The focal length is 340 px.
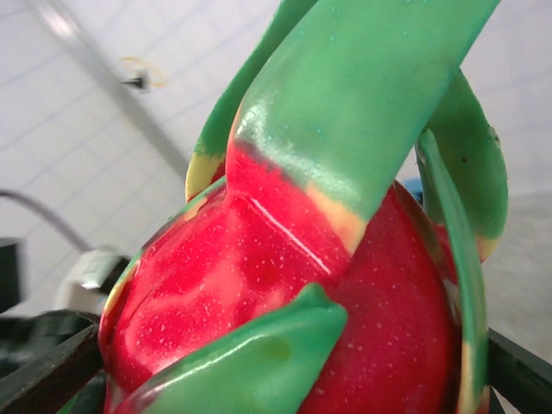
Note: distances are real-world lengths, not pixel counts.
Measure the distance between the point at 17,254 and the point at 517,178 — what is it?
0.698m

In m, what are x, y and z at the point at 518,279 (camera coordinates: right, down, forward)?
(0.329, 0.099, 0.458)

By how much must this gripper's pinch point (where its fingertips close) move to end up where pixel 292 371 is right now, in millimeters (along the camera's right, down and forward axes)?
(0, -8, -41)

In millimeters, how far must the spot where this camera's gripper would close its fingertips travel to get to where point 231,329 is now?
40

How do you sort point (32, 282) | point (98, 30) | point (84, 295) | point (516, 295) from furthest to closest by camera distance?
point (98, 30), point (32, 282), point (516, 295), point (84, 295)

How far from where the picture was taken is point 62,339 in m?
0.265

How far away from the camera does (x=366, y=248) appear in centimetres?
6.6

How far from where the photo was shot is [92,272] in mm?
305

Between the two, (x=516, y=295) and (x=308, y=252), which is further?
(x=516, y=295)

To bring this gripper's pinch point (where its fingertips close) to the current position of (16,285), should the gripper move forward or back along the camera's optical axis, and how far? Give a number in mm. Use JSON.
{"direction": "forward", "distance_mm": 210}

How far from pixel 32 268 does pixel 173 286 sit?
77.0 centimetres

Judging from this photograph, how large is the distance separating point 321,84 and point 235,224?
0.030 metres

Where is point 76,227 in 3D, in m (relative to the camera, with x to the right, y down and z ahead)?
(-0.444, 0.043, 0.732)

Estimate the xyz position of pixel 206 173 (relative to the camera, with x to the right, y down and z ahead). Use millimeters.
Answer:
(-20, -9, 93)

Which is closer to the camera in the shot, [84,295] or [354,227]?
[354,227]

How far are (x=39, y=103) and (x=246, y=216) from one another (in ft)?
2.762

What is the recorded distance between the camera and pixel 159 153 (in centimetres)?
89.9

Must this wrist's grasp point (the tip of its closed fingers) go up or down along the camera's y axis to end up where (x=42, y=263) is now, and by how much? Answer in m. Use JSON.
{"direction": "down", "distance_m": 0.079}

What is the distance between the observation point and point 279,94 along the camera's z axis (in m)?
0.061

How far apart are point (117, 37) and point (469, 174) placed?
838mm

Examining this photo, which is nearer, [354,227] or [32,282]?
[354,227]

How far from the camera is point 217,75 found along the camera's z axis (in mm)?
683

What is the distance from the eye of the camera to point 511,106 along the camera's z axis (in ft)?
1.616

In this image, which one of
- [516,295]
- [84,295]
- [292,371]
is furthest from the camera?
[516,295]

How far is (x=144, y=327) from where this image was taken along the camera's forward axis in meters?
0.065

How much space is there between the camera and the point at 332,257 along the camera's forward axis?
0.060 meters

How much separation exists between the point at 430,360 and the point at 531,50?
1.752 feet
